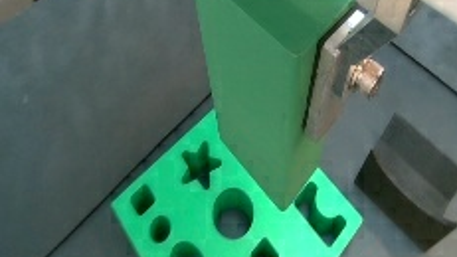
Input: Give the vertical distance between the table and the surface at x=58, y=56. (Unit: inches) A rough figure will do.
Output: 7 inches
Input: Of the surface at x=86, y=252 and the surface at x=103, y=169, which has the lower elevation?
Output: The surface at x=86, y=252
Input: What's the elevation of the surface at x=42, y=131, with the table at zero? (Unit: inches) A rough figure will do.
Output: 5 inches
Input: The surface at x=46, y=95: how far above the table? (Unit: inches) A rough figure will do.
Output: 6 inches
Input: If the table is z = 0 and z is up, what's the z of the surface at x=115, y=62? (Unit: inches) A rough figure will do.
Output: 5 inches
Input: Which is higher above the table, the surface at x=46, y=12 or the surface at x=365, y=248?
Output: The surface at x=46, y=12
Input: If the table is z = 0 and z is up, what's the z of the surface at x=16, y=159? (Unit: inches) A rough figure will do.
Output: 5 inches
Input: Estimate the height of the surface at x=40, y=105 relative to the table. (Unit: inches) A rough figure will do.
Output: 6 inches
